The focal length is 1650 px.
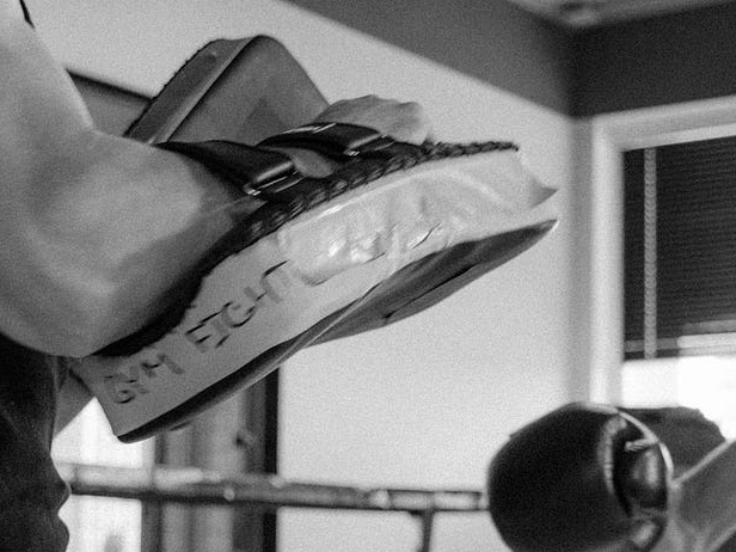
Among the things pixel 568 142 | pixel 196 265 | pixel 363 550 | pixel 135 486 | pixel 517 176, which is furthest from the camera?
pixel 568 142

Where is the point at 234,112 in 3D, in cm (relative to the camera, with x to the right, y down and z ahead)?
(-7, -8, 83)

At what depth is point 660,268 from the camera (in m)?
5.64

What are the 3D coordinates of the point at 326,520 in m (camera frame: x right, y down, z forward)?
(-0.11, 0.67, 4.59)

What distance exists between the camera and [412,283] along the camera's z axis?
0.70 m

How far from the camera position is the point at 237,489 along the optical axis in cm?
274

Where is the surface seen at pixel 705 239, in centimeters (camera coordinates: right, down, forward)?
(114, -12, 550)

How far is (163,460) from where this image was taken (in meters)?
4.09

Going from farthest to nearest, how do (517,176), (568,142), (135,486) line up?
(568,142), (135,486), (517,176)

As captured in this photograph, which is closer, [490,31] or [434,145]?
[434,145]

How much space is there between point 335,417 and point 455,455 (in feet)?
2.03

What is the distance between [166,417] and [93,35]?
3.41 meters

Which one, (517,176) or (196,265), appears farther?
(517,176)

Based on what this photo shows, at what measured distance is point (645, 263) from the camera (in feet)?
18.7

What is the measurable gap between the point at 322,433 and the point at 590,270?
1.50 m

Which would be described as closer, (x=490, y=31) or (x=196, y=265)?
(x=196, y=265)

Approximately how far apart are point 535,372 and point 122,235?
4991mm

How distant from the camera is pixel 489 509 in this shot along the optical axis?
204cm

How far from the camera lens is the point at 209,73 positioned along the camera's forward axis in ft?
2.78

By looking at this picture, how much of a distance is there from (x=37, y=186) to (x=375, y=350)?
4.21m

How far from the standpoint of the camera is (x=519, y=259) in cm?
527

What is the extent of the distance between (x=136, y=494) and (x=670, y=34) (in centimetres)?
353

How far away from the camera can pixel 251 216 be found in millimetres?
600
